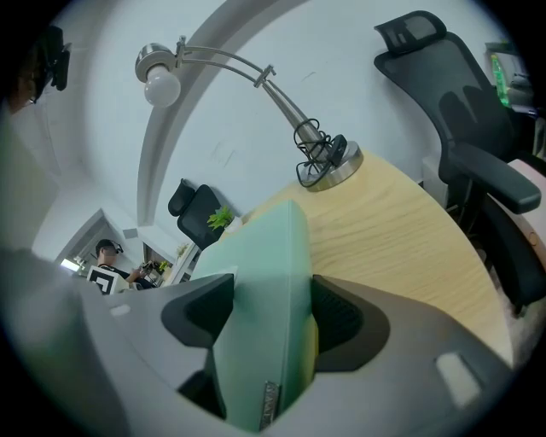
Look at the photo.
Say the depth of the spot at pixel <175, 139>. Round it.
About 66 centimeters from the camera.

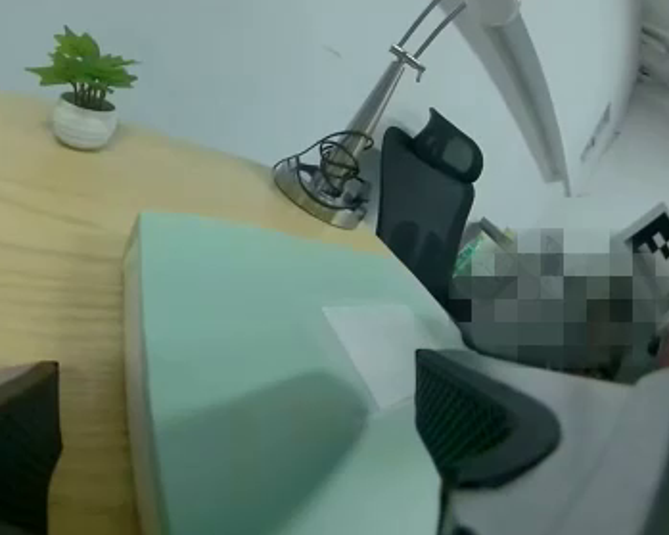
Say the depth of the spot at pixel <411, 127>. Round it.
About 105 centimeters from the camera.

